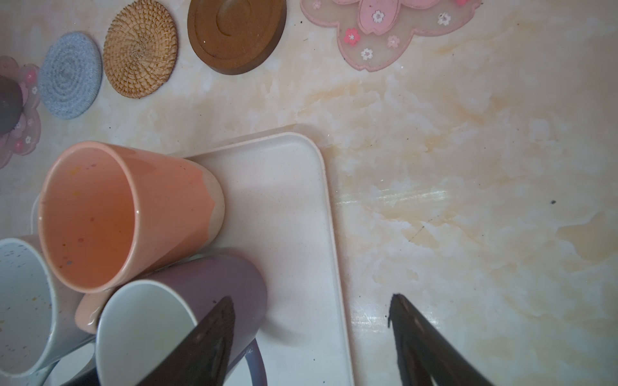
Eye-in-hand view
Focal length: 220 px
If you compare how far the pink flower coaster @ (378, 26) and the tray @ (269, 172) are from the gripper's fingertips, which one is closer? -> tray
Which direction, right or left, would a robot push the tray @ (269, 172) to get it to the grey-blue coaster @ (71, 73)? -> left
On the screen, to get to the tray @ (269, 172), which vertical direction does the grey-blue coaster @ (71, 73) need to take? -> down
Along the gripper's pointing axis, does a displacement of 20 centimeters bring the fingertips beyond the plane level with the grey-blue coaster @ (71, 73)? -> no
